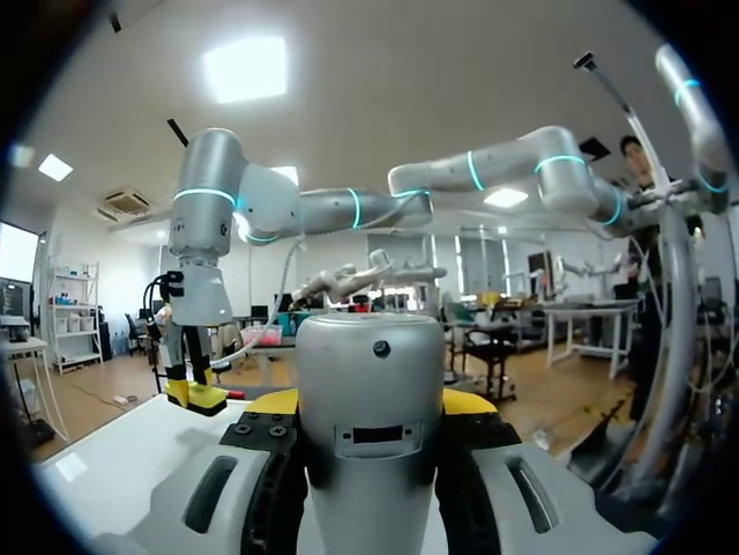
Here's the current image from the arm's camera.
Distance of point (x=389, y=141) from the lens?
Looking through the camera, point (x=389, y=141) is about 232.4 cm away.
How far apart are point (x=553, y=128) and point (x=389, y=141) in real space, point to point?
The estimated distance from point (x=389, y=141) to point (x=553, y=128) is 236.2 cm.
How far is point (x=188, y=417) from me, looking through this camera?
The camera sees point (x=188, y=417) at a depth of 30.1 cm.
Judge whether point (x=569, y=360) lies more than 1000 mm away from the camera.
Yes
